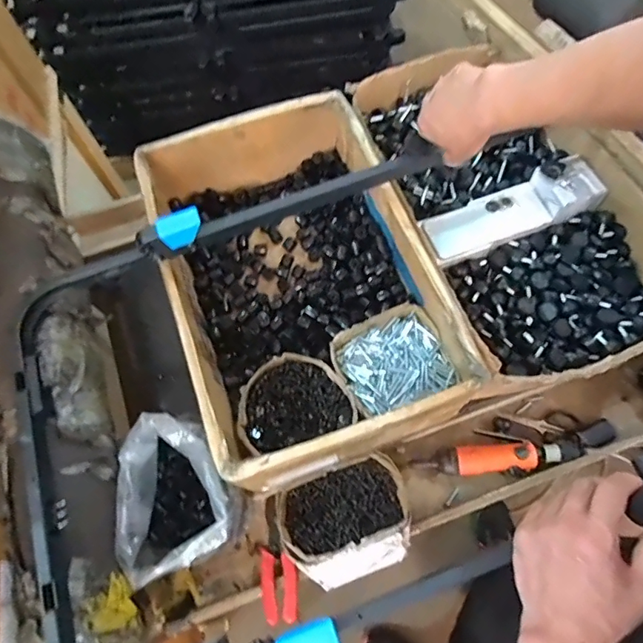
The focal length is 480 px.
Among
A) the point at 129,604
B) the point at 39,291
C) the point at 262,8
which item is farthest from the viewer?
the point at 262,8

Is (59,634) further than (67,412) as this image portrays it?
No

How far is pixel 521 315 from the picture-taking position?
0.733m

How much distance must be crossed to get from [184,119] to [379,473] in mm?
1464

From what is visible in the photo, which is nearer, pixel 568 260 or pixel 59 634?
pixel 59 634

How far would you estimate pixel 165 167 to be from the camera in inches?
30.80

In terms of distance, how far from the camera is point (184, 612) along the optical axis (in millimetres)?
671

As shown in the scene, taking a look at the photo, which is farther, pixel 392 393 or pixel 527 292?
pixel 527 292

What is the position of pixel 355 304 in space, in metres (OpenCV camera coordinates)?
(0.055, -0.027, 0.785)

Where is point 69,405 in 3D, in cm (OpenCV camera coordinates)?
(-30.8, 10.3, 59.0)

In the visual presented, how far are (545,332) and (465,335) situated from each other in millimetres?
204

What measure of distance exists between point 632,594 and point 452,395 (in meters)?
0.253

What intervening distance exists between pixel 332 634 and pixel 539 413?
50.3 cm

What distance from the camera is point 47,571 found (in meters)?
0.490

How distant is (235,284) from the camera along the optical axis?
0.824m

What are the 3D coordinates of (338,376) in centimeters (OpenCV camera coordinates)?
(2.5, 7.9, 68.8)

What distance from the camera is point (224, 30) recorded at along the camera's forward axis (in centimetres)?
132.7

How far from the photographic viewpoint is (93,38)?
136.9 centimetres

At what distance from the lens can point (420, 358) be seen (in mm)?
690

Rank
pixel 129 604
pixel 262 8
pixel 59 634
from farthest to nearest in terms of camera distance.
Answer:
1. pixel 262 8
2. pixel 129 604
3. pixel 59 634

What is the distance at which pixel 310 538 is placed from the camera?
0.658m

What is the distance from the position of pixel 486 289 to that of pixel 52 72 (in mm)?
1076

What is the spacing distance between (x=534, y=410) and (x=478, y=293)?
0.707 feet
